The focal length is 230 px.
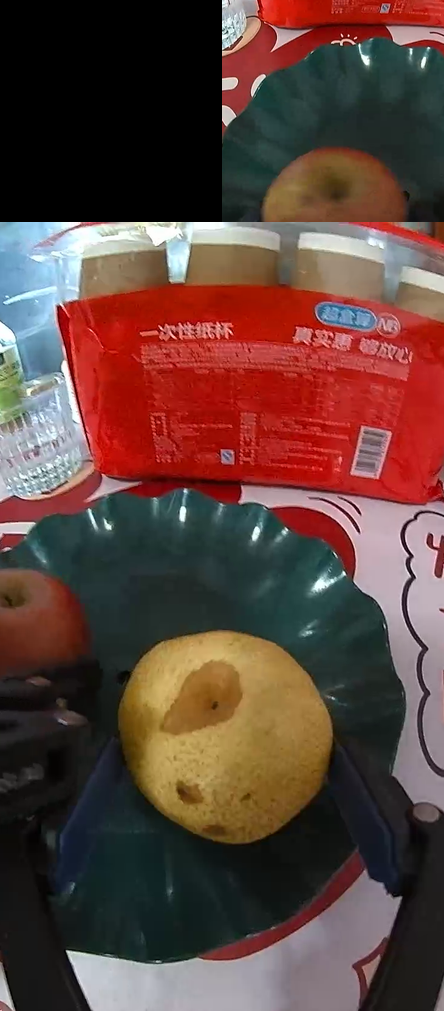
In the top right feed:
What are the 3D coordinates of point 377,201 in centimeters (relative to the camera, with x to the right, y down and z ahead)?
(1.8, 3.6, 8.5)

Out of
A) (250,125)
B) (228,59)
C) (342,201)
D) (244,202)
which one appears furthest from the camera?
(228,59)

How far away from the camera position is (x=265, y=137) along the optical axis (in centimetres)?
14.0

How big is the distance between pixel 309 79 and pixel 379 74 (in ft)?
0.172

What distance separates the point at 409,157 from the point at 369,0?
142 mm

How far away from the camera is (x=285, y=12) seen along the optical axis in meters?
0.198

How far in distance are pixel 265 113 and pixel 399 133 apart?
9.2cm

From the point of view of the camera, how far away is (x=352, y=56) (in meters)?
0.171

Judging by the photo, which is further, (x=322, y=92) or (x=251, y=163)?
(x=322, y=92)

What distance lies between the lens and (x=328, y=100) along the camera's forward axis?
0.159 m

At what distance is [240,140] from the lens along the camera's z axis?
5.21 inches

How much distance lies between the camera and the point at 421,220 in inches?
3.42

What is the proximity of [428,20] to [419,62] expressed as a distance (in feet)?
0.278

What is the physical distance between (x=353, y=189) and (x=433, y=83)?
12.3 centimetres

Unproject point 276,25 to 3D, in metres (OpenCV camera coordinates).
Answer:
(-0.057, -0.087, 0.217)

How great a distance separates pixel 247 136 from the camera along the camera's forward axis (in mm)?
135

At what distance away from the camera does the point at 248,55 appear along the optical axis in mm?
202

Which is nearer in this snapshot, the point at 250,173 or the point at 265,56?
the point at 250,173

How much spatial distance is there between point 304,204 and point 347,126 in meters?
0.081

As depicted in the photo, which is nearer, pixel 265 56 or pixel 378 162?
pixel 378 162

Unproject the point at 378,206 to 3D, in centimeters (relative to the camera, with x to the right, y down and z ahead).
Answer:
(1.8, 3.7, 8.4)

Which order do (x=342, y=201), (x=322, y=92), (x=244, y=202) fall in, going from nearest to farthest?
(x=342, y=201) < (x=244, y=202) < (x=322, y=92)

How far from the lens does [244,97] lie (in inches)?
7.00
